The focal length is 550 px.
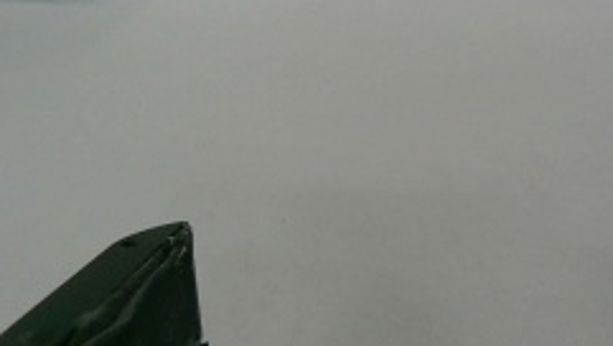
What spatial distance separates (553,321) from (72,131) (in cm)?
16.9

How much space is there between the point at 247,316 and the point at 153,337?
61 mm

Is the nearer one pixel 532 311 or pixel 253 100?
pixel 532 311

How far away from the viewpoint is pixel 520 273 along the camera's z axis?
0.13 m

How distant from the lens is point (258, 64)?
0.22 meters

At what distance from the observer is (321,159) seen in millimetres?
173

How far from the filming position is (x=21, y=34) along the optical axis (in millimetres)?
269

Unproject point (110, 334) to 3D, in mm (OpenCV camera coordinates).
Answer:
(-24, 20, 71)

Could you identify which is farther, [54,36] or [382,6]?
[54,36]

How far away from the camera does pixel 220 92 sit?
207mm

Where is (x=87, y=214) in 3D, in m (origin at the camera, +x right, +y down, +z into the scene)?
(-0.064, 0.013, 0.174)

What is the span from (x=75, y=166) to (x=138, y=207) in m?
0.03

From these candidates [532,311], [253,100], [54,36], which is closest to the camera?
[532,311]

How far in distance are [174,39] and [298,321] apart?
0.15 metres

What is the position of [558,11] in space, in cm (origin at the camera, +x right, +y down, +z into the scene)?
(9.9, -6.4, 21.1)

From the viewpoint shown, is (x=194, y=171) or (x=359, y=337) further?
(x=194, y=171)

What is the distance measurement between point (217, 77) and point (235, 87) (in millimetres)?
11

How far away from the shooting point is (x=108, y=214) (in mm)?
173

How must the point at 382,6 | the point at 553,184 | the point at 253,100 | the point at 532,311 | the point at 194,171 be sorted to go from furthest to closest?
the point at 382,6
the point at 253,100
the point at 194,171
the point at 553,184
the point at 532,311

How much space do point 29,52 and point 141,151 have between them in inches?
3.90

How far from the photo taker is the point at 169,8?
0.26m

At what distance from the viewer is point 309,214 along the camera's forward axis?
0.16 m

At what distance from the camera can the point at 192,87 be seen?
213 mm
